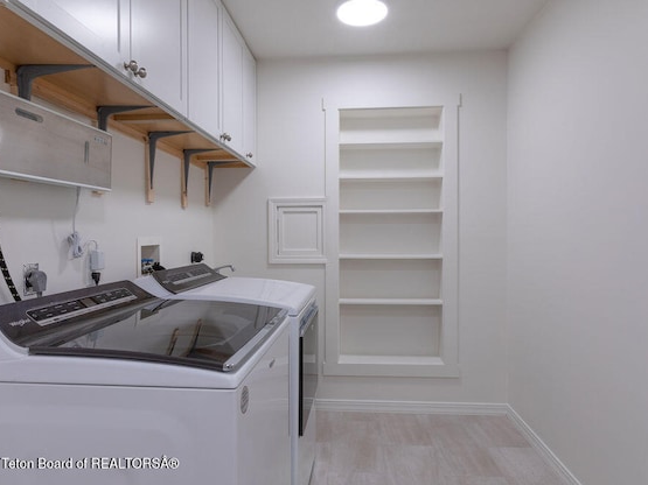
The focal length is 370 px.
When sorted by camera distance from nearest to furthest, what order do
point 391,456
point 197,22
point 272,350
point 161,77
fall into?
point 272,350 → point 161,77 → point 197,22 → point 391,456

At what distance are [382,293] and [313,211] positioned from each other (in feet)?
2.71

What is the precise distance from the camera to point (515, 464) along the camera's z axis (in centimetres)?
208

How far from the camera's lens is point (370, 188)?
2.92 m

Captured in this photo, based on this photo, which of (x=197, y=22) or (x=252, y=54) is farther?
(x=252, y=54)

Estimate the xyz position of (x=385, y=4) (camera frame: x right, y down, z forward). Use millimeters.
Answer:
(348, -1340, 2100)

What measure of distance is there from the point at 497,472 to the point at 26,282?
2331 mm

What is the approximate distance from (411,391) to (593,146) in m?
1.92

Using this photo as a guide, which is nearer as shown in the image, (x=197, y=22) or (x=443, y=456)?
(x=197, y=22)

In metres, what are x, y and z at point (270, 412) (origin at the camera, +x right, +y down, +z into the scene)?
(-0.16, 0.50, 1.10)

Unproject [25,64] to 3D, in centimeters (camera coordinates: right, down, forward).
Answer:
(-89, -53, 112)

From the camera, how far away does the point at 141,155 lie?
1856 mm

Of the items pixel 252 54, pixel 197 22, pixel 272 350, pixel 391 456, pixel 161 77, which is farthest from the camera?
pixel 252 54

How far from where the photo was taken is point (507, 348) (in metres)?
2.66

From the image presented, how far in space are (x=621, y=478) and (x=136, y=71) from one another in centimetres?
236

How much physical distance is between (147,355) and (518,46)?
2817mm

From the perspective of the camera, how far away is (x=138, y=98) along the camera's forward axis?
1.39 metres

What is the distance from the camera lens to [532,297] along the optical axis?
2.27 metres

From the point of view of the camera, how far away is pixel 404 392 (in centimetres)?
272

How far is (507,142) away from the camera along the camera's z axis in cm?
265

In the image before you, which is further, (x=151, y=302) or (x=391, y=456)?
(x=391, y=456)

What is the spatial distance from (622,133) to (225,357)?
1.72 m

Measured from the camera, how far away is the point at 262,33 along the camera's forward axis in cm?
242
